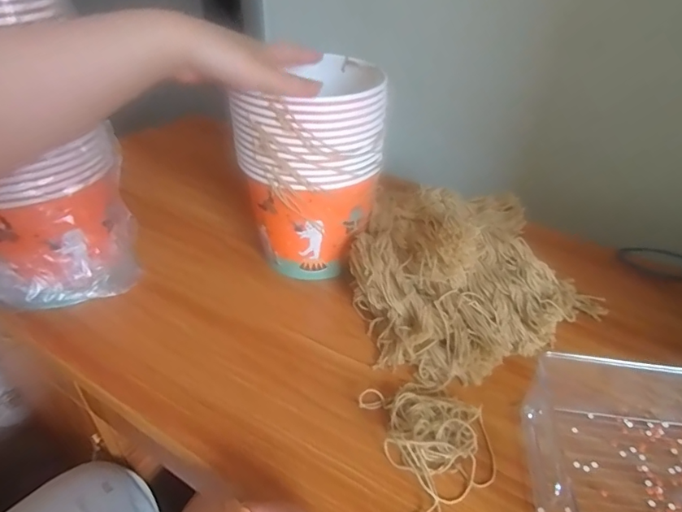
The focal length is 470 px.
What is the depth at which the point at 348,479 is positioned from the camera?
0.368m

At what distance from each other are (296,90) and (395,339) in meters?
0.259

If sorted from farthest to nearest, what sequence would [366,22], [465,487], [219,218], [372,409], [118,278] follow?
1. [366,22]
2. [219,218]
3. [118,278]
4. [372,409]
5. [465,487]

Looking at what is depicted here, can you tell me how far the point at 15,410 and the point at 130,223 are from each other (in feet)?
1.959

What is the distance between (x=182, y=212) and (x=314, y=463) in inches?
17.90

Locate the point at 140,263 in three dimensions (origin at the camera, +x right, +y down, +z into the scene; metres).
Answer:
(-0.239, 0.011, 0.581)

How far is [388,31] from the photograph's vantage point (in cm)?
102.8

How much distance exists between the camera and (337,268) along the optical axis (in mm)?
573

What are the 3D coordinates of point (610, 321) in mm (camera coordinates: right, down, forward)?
(316, 77, 520)

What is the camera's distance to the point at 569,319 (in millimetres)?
513

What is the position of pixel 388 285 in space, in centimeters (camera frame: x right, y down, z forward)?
(5.1, 3.2, 48.3)

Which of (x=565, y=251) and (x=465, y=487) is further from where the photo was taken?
(x=565, y=251)

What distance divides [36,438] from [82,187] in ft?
2.244

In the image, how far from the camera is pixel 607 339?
1.636 feet

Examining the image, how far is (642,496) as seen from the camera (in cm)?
34.8

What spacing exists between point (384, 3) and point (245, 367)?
859 millimetres

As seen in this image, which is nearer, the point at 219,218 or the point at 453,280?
the point at 453,280

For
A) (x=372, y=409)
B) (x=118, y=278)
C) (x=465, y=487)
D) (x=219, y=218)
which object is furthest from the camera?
(x=219, y=218)

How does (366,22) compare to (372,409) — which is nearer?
(372,409)

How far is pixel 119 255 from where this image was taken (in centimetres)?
55.3

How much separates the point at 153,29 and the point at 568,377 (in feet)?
1.574

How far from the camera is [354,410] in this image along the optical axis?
1.386 feet

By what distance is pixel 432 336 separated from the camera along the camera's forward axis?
46.4 centimetres
